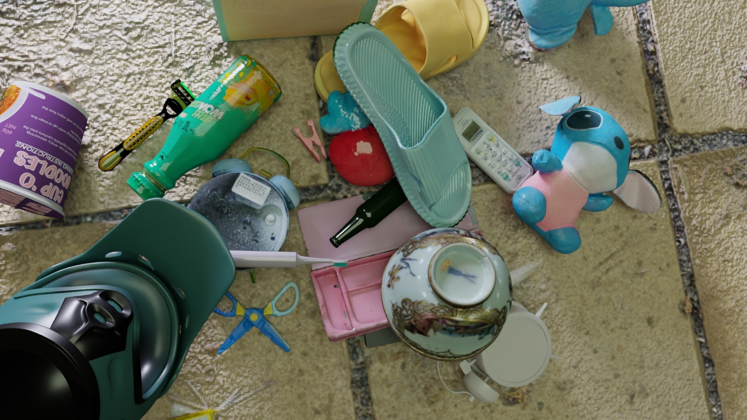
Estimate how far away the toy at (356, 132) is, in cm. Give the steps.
Edges: (330, 92), (376, 185)
Real size across the line of sight ~ 13.1 cm
Apparent size = sqrt((376 - 330)**2 + (185 - 92)**2) = 104 px
Focal length ~ 540 px
Depth = focal length * real size / apparent size = 540 * 13.1 / 104 = 68.0 cm
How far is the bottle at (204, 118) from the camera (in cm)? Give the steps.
Edges: (139, 196), (265, 69)
Real size across the line of sight ~ 21.5 cm
Apparent size = sqrt((265 - 139)**2 + (196 - 69)**2) = 179 px
Depth = focal length * real size / apparent size = 540 * 21.5 / 179 = 64.9 cm
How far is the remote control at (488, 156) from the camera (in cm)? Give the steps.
Edges: (453, 118), (522, 183)
Real size across the line of sight ~ 13.0 cm
Apparent size = sqrt((522 - 453)**2 + (183 - 118)**2) = 95 px
Depth = focal length * real size / apparent size = 540 * 13.0 / 95 = 73.9 cm
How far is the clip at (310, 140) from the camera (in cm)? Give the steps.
Edges: (306, 120), (326, 158)
Real size across the line of sight ~ 5.5 cm
Apparent size = sqrt((326 - 306)**2 + (158 - 120)**2) = 43 px
Depth = focal length * real size / apparent size = 540 * 5.5 / 43 = 69.1 cm
